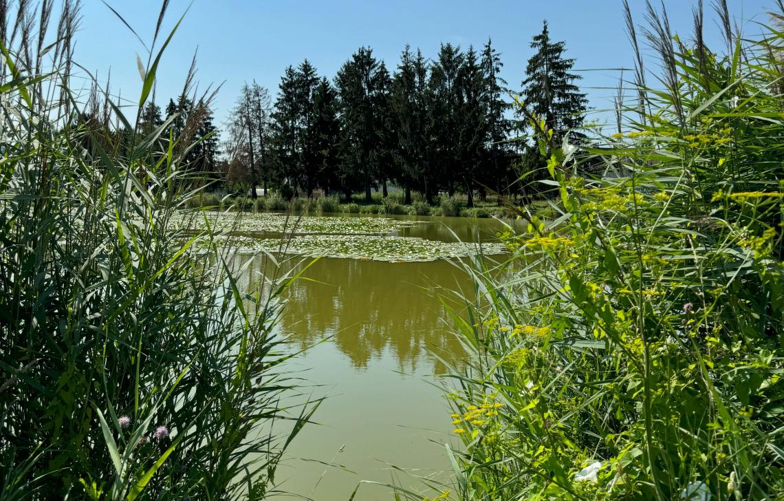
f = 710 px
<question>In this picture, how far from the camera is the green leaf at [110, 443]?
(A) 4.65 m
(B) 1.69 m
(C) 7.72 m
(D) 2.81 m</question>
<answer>(B) 1.69 m</answer>
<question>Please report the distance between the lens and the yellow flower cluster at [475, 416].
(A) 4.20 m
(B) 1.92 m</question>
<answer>(B) 1.92 m</answer>
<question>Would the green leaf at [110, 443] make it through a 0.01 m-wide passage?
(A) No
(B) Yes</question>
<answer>(A) No</answer>
